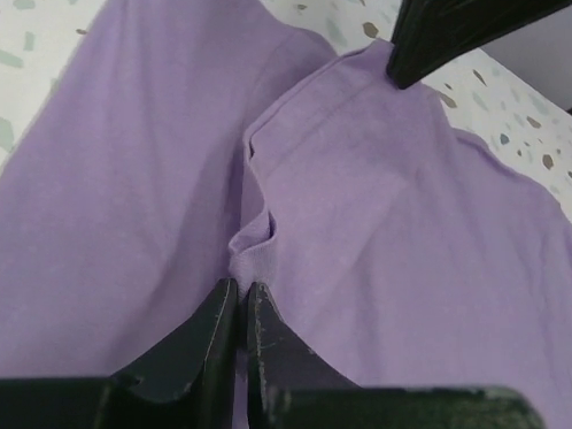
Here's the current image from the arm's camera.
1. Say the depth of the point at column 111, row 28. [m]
Roughly 0.212 meters from the viewpoint.
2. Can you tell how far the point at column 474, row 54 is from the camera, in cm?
About 41.6 centimeters from the camera.
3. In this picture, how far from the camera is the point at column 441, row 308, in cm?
The camera is 24.8 centimeters from the point at column 441, row 308.
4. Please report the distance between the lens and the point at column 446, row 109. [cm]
Around 34.6 centimeters.
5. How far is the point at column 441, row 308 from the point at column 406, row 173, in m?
Somewhere around 0.081 meters.
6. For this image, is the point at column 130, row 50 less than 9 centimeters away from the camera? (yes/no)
no
